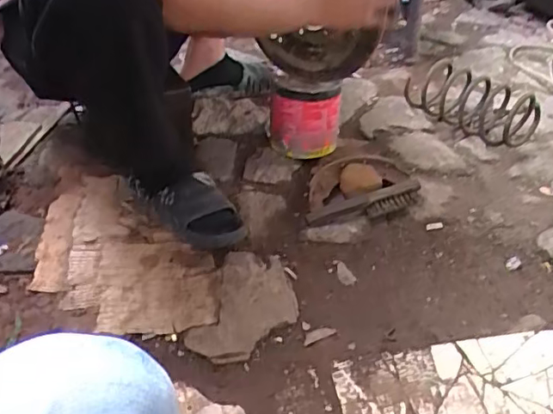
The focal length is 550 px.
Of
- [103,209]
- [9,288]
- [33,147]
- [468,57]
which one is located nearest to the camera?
[9,288]

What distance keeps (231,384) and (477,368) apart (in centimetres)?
35.8

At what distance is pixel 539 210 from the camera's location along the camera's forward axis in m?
1.049

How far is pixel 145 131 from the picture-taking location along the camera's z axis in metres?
1.043

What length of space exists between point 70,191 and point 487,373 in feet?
2.579

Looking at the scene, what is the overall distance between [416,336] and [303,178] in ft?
1.318

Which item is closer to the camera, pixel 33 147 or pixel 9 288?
pixel 9 288

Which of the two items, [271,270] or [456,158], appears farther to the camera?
[456,158]

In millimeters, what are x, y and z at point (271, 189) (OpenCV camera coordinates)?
(-11, -35, 1113)

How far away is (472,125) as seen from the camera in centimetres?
125.8

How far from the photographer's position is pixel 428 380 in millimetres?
802

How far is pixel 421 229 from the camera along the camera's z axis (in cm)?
102.5

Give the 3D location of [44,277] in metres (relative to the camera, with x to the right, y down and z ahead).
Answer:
(-0.381, 0.117, 0.901)

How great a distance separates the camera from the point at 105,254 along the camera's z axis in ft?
3.086

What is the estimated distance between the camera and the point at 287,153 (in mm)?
1172

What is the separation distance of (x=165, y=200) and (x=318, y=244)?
0.932ft

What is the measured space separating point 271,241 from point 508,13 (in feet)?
3.996

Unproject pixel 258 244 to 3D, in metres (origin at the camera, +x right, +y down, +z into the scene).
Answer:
(-0.033, 0.068, 1.012)

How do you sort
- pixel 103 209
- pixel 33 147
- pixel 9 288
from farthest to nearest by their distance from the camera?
pixel 33 147 → pixel 103 209 → pixel 9 288

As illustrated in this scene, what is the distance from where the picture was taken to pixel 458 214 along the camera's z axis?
3.435 feet

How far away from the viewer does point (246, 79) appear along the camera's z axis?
1325 millimetres

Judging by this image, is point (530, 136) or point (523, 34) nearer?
point (530, 136)

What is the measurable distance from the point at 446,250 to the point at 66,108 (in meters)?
0.832
